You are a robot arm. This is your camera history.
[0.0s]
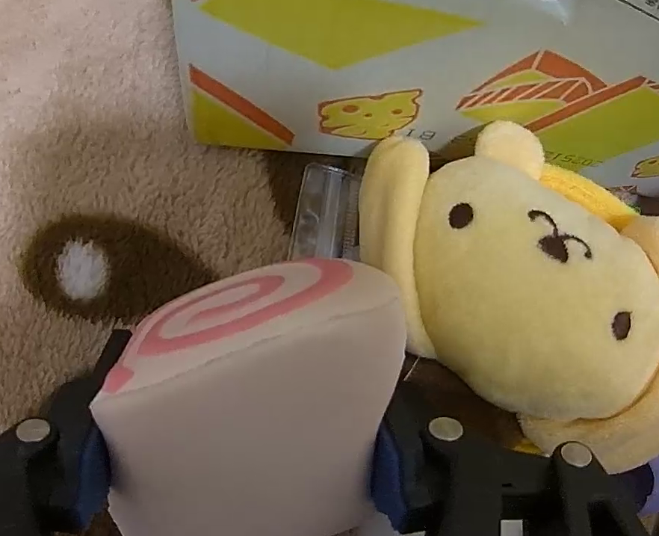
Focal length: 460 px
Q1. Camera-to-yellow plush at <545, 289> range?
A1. 93mm

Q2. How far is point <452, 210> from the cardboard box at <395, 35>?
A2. 41mm

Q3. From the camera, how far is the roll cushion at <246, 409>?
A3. 78mm

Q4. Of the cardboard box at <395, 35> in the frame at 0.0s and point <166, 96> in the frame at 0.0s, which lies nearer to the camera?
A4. the cardboard box at <395, 35> in the frame at 0.0s

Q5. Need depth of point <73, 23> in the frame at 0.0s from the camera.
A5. 140mm

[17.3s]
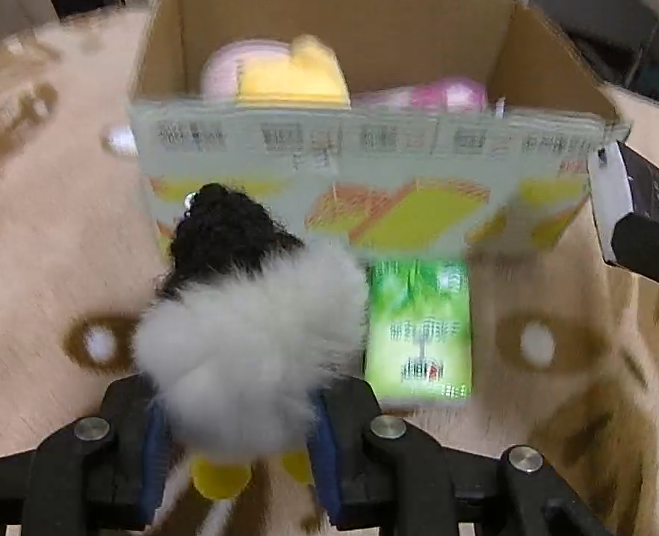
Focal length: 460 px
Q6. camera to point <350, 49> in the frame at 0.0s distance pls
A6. 97mm

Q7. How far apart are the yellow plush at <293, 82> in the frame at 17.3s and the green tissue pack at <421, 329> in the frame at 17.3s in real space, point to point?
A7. 146mm

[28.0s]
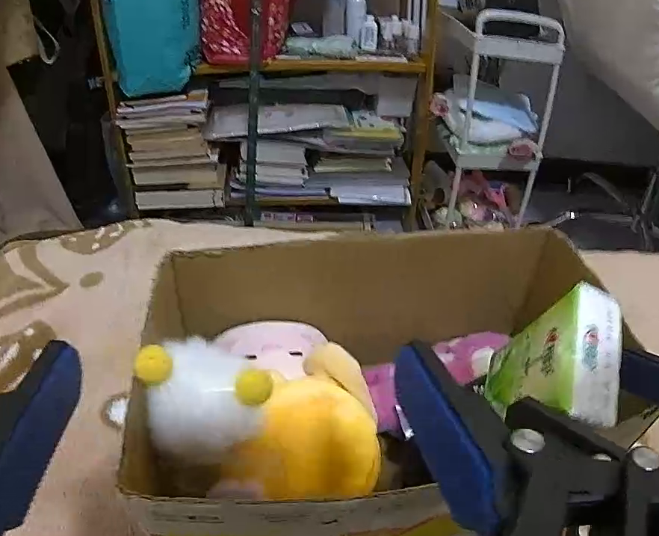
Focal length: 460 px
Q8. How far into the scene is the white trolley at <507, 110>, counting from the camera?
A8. 882mm

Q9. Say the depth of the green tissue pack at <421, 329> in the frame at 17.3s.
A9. 231mm

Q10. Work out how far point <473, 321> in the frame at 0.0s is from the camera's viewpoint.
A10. 98mm

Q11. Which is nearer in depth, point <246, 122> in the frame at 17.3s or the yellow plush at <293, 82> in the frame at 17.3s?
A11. point <246, 122> in the frame at 17.3s

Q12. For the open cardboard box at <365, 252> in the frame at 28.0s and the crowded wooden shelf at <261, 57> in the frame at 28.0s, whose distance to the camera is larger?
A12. the crowded wooden shelf

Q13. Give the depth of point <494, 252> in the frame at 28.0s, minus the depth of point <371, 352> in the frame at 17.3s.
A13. 49mm

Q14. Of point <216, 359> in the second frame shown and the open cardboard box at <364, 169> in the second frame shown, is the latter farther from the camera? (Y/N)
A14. Y

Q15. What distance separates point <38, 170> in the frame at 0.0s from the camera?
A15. 127mm

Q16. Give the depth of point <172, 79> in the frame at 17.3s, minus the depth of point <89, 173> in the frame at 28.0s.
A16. -719mm

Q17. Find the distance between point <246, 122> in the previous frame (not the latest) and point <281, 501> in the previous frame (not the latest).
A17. 180mm

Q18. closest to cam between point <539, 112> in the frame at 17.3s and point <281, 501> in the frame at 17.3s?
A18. point <281, 501> in the frame at 17.3s

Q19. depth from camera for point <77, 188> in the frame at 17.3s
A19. 272mm

